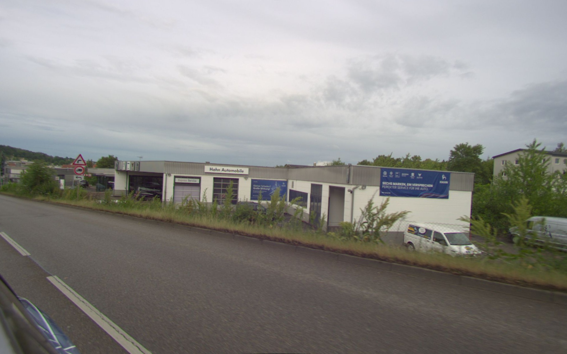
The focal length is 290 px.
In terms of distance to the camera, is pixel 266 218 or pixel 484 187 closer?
pixel 266 218

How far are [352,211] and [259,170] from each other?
58.8 feet

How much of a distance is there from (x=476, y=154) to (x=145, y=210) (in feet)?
287

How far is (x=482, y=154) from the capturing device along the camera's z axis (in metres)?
77.7

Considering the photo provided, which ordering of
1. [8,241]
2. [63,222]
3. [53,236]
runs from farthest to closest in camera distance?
1. [63,222]
2. [53,236]
3. [8,241]

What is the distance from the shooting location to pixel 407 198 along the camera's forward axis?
21.8 m

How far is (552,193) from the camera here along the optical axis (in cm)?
2885

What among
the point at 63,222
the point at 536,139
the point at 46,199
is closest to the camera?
the point at 63,222

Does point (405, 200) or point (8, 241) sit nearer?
point (8, 241)

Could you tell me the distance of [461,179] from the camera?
74.6 ft

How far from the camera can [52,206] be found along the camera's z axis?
1934 centimetres

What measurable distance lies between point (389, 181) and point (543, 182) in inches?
678

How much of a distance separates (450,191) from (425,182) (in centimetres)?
238

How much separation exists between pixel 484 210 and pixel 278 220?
31.7m

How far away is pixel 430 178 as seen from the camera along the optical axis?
72.7ft

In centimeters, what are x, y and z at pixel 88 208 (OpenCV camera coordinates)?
(-986, 163, 1521)

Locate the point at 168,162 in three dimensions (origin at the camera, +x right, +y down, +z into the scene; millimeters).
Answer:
(-12822, -1458, 34186)

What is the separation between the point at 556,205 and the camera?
2562 centimetres

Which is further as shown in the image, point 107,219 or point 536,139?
point 536,139

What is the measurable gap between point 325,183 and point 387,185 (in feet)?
18.7

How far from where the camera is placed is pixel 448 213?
889 inches

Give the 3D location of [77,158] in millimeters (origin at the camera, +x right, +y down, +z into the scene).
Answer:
(-13003, -1110, 18994)

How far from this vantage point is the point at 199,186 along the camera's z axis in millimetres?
35052
